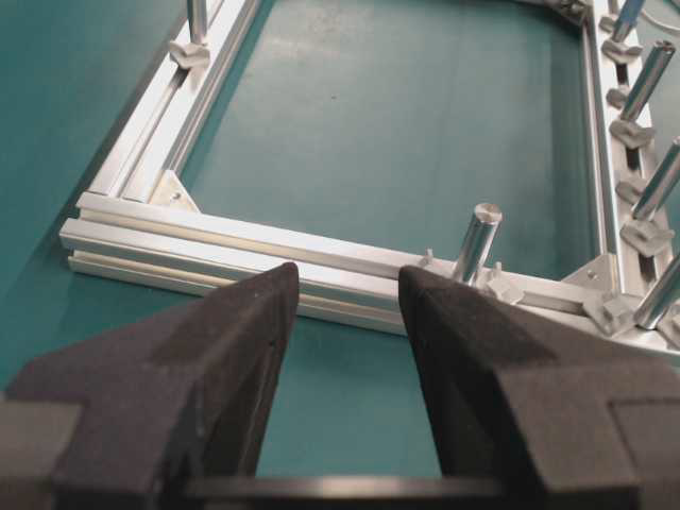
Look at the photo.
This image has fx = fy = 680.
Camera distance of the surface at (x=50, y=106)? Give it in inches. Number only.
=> 16.9
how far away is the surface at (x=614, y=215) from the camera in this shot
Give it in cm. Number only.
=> 37.9
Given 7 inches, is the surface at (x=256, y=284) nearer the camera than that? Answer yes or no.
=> Yes.
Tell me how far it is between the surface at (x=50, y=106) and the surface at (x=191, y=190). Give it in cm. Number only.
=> 11.8
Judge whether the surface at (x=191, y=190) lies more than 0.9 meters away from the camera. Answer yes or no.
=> No.
